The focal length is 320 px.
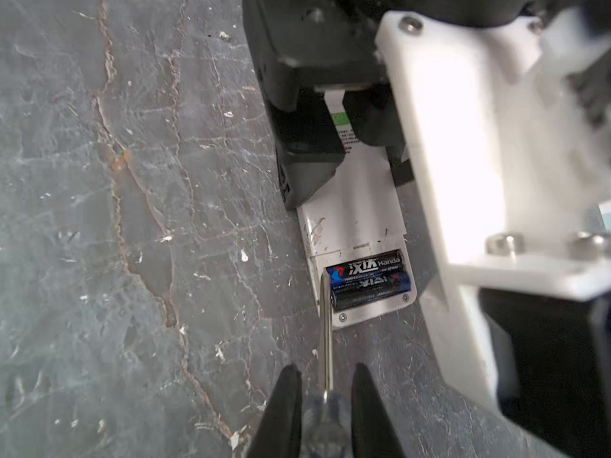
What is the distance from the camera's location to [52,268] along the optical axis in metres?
0.123

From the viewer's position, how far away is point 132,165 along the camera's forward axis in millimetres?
142

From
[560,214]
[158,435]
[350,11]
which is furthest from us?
[158,435]

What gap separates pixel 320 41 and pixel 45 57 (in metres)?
0.131

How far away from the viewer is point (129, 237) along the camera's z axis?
136 millimetres

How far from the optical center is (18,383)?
0.373 feet

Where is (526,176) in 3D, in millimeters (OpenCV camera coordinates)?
(46, -10, 62)

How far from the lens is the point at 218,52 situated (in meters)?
0.173

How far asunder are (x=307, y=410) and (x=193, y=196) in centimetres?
10.6

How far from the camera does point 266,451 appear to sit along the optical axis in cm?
6.5

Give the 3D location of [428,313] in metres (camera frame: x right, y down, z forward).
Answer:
(0.034, 0.021, 0.085)

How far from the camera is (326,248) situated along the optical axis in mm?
159

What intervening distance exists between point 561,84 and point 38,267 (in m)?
0.161

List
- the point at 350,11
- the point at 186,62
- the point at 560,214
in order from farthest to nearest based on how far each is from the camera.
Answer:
the point at 186,62, the point at 350,11, the point at 560,214

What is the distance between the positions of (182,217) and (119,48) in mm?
81

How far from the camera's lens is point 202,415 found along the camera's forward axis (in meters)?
0.136

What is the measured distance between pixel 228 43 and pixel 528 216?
0.576 ft

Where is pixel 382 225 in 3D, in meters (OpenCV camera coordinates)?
(0.042, -0.002, 0.169)

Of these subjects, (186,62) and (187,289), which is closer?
(187,289)

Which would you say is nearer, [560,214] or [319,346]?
[560,214]

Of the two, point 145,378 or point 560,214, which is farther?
point 145,378

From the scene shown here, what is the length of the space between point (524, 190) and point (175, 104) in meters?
0.152

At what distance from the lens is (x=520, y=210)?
6.4 cm
